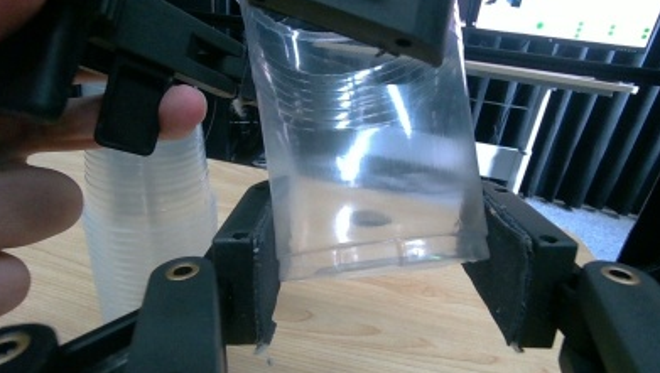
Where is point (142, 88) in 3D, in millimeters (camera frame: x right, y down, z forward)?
(-65, -34, 129)

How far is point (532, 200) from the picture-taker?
2.087m

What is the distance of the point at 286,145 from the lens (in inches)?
3.44

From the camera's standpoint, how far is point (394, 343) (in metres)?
0.254

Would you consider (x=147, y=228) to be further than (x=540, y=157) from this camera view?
No

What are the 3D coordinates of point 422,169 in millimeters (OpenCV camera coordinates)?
(22, -4, 87)

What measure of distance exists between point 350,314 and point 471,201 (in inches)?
8.33

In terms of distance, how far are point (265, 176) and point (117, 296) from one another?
0.307 meters

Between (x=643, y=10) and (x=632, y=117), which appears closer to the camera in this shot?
(x=643, y=10)

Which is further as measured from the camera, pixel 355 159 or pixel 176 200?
pixel 176 200

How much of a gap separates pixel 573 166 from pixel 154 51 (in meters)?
2.319

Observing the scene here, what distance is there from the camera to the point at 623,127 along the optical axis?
184.0 centimetres

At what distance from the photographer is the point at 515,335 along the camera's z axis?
0.261 ft

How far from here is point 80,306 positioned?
0.255m

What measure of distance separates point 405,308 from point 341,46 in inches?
9.72

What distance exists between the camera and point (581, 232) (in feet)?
5.850

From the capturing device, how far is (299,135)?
3.43 inches

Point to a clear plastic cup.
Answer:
(370,166)
